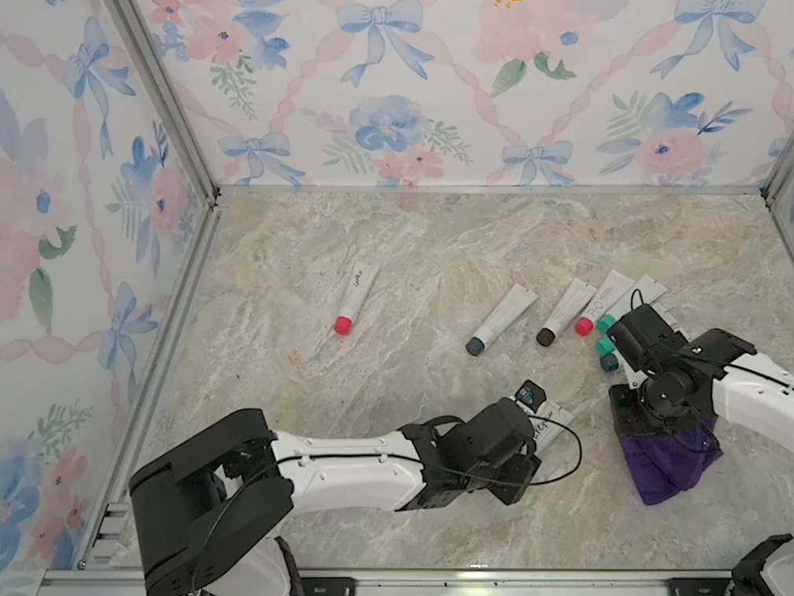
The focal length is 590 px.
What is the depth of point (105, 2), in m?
0.910
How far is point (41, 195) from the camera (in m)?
0.762
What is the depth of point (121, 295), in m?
0.956
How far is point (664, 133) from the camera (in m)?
1.153
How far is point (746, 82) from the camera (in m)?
1.077
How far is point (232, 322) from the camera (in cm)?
103.2
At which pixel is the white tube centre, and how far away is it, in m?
(520, 298), 1.062 m
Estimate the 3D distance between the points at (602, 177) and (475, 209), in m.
0.284
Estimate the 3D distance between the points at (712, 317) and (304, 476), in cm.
80.8
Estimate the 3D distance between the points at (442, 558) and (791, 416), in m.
0.497
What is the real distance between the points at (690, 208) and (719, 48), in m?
0.324
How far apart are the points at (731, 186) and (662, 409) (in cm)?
75.6
